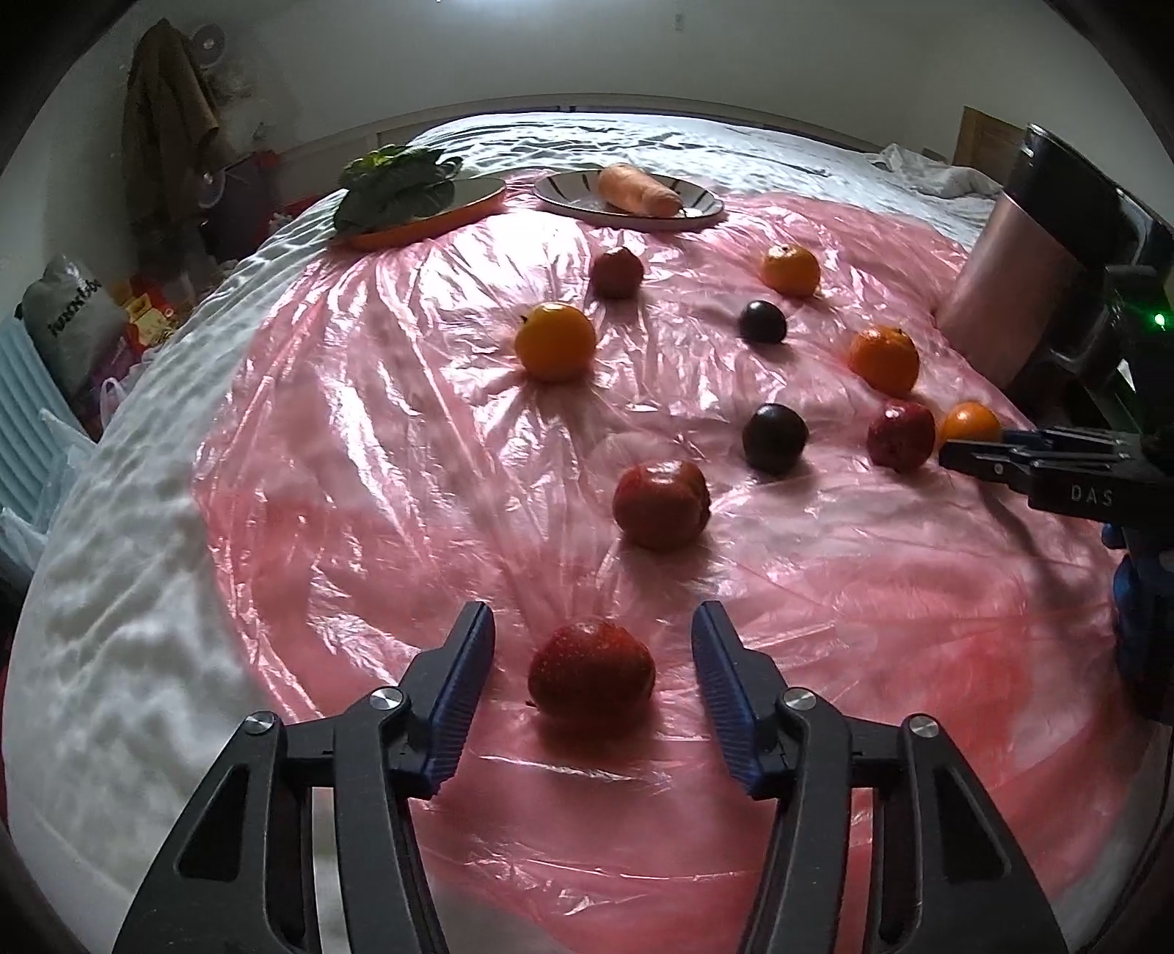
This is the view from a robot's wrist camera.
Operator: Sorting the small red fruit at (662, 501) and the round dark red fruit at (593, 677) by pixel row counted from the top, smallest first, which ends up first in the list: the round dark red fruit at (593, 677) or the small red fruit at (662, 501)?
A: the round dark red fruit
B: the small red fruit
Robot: B: the small red fruit
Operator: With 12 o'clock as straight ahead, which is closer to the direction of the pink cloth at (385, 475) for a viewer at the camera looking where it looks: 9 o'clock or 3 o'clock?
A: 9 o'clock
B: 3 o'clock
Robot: A: 9 o'clock
